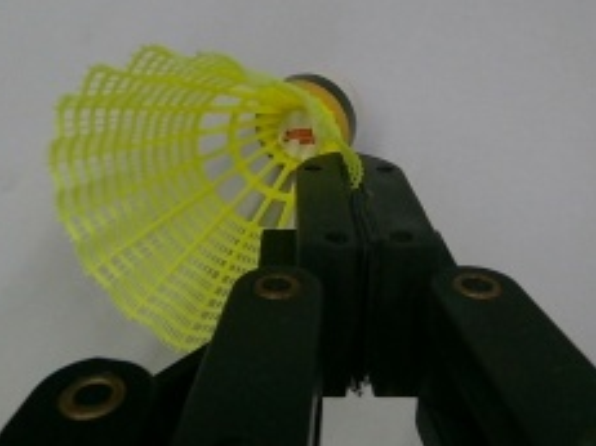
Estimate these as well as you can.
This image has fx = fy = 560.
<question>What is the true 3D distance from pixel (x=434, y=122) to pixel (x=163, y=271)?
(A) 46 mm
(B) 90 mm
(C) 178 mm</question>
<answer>(B)</answer>
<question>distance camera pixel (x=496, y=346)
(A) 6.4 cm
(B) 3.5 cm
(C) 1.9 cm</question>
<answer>(A)</answer>
